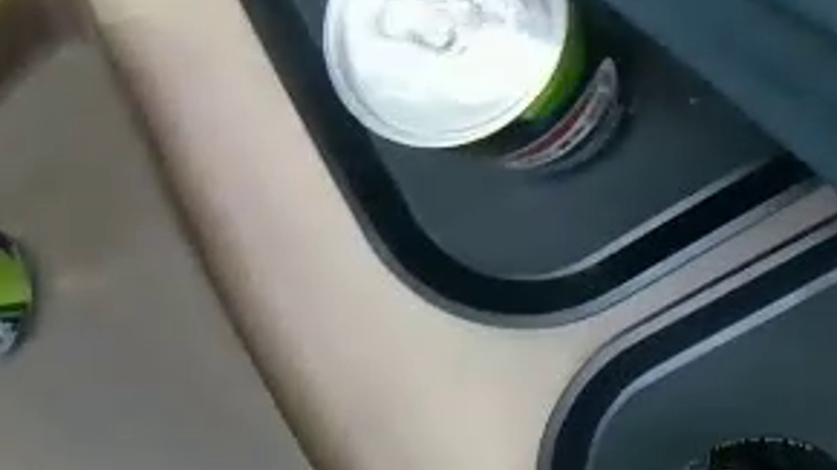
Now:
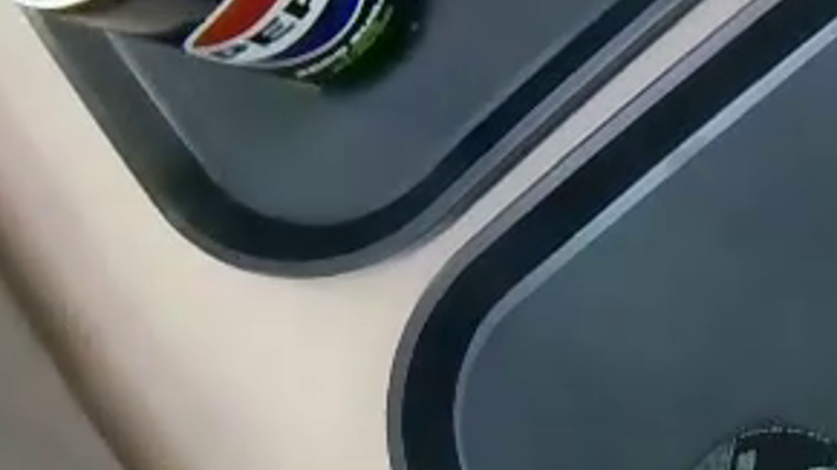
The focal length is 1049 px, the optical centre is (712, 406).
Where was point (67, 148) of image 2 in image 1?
[271, 155]
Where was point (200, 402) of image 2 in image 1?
[364, 400]
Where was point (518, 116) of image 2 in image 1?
[687, 230]
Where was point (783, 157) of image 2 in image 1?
out of view
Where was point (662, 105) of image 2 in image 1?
[803, 246]
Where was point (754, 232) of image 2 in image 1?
out of view
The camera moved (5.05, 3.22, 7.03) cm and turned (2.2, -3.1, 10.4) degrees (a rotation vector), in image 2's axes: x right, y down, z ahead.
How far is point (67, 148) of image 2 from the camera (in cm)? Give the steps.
In image 1: (271, 155)
Lens distortion: too large to triangulate
Depth by eye ≈ 26.8 cm
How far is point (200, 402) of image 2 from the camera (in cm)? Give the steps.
In image 1: (364, 400)
Lens distortion: too large to triangulate
Depth by eye ≈ 27.7 cm
